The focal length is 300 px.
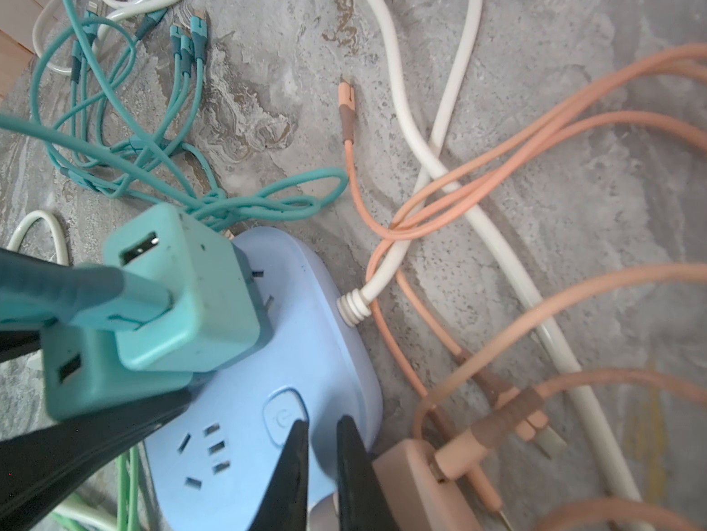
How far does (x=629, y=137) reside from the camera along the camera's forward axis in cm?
12.2

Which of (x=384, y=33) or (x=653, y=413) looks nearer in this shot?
(x=653, y=413)

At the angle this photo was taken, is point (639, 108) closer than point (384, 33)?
Yes

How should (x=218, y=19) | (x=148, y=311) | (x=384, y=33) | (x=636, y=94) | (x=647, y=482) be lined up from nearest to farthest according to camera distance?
(x=148, y=311), (x=647, y=482), (x=636, y=94), (x=384, y=33), (x=218, y=19)

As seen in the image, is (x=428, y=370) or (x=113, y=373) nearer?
(x=113, y=373)

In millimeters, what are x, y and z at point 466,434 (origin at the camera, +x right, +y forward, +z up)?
(33, 95, -47)

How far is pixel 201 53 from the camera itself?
193 millimetres

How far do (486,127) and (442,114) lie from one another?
0.019 meters

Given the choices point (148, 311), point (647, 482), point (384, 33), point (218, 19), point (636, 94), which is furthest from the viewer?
point (218, 19)

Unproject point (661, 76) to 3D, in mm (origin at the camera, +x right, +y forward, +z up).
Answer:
(111, 123, 64)

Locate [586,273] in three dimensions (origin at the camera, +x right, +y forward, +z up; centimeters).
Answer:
(8.1, 11.7, -0.2)

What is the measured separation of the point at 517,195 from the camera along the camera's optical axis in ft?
0.420

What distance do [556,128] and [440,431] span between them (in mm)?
104

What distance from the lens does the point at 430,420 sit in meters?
0.121

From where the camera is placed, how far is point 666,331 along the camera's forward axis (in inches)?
4.29

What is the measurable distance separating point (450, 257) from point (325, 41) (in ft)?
0.441

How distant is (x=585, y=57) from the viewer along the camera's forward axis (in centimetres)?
13.1

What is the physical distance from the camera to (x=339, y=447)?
3.35 inches

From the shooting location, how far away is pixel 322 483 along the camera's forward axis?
0.098m

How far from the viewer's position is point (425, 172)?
13.5 cm

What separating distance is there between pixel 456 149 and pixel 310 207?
0.069 meters

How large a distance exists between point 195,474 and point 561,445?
5.05 inches

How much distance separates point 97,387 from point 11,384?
0.733 feet
